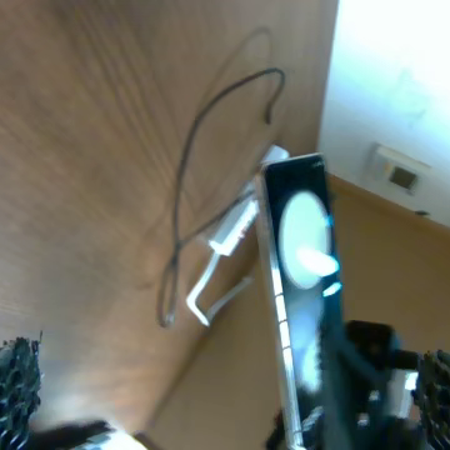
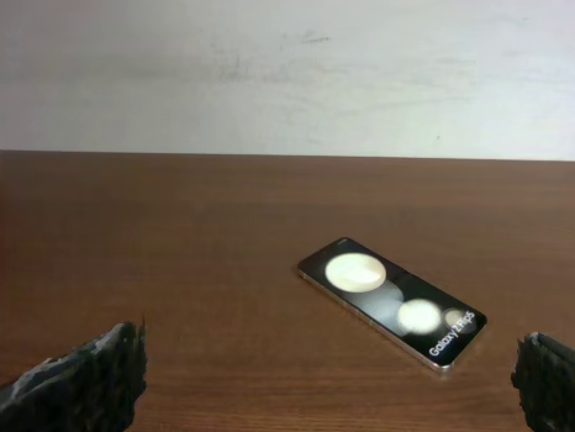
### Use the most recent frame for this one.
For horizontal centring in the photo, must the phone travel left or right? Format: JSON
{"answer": "left"}

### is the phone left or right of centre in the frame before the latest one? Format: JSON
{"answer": "right"}

